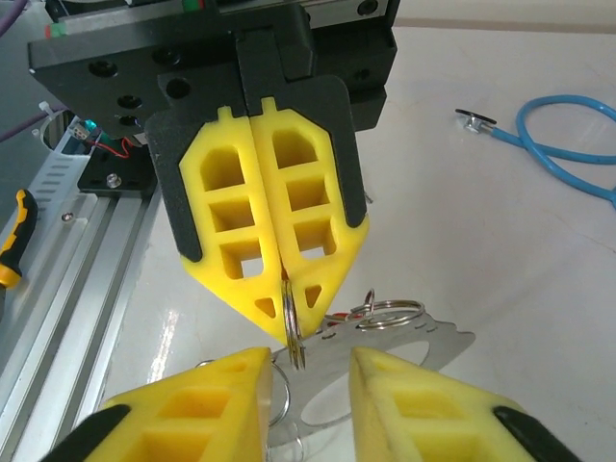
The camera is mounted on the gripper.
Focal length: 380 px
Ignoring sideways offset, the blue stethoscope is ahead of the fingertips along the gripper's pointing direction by 36 cm.
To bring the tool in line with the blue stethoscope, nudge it right.
